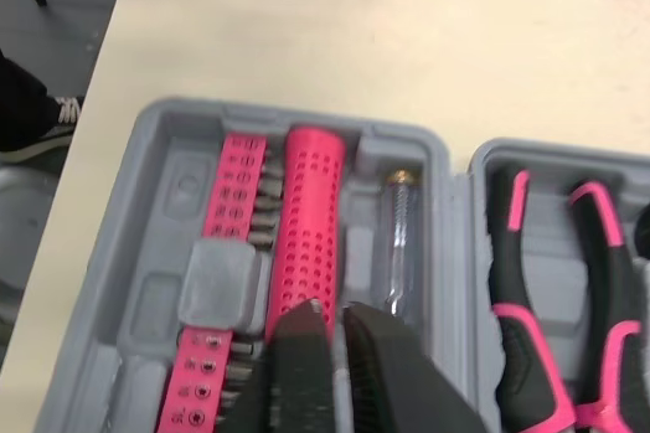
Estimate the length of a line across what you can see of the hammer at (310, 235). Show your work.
Actual size ≈ 2.1 cm
Edge pixels: (278, 232), (338, 238)
Size in the image = √((338 − 278)² + (238 − 232)²) = 60 px
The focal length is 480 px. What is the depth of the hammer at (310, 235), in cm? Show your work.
Distance = focal length × actual size / size in the image = 480 × 2.1 / 60 = 16.8 cm
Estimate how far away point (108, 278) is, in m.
0.16
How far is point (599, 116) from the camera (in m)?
0.22
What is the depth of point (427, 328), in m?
0.15
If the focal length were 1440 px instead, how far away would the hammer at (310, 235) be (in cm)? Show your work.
Distance = focal length × actual size / size in the image = 1440 × 2.1 / 60 = 50.4 cm
